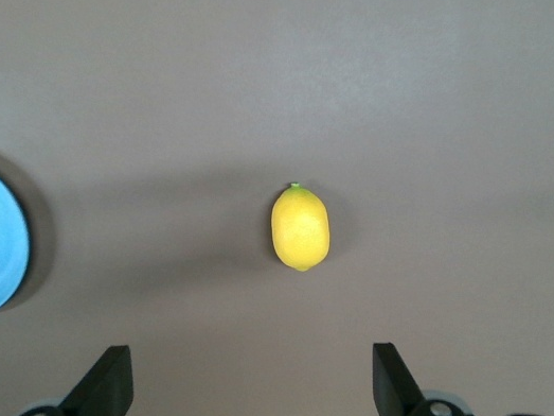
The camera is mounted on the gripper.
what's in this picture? A yellow lemon sits on a plain grey surface, with part of a round blue object at the left edge and two black gripper fingers at the bottom.
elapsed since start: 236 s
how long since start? 236 s
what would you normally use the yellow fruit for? It's normally used to add sour juice or flavour to food and drinks.
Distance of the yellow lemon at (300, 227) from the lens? 41.6 cm
